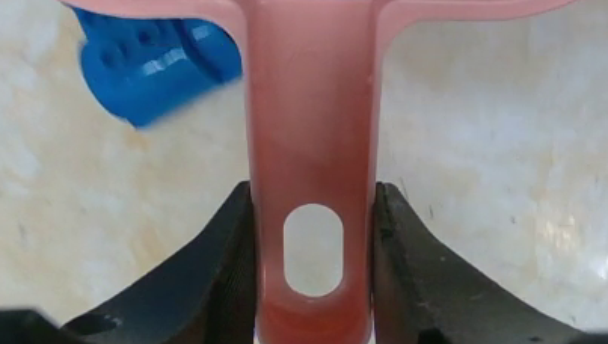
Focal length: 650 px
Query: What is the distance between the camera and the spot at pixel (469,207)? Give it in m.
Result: 0.238
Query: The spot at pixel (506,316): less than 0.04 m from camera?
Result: no
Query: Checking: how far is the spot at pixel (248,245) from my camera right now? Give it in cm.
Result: 10.9
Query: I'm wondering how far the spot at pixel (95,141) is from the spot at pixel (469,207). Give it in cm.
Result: 15.5
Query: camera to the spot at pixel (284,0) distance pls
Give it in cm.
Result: 12.0
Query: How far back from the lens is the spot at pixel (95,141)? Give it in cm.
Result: 27.5
